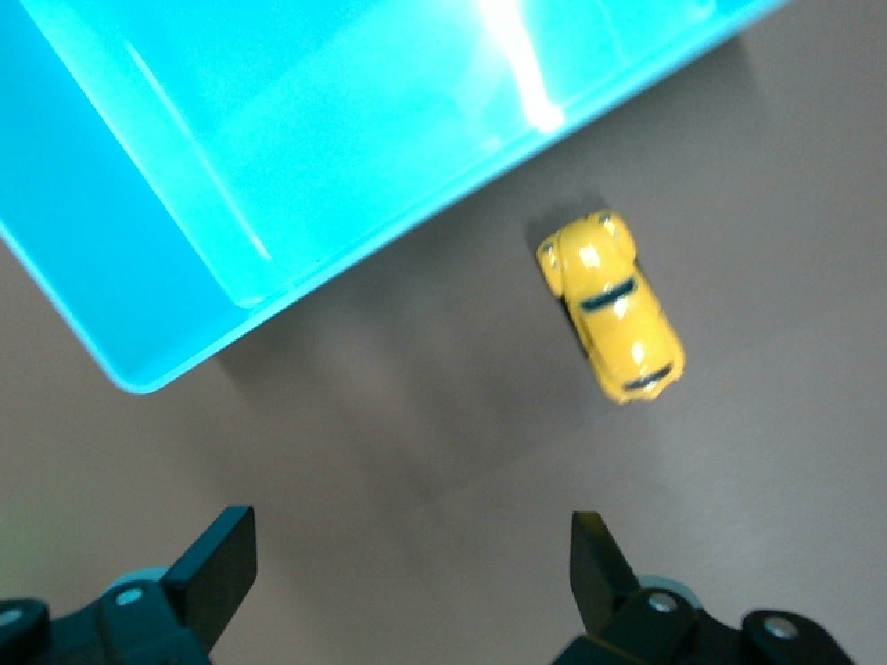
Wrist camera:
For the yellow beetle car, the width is four centimetres.
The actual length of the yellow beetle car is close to ten centimetres.
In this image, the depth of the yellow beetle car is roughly twenty-seven centimetres.
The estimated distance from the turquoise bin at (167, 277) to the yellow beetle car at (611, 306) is twenty-four centimetres.
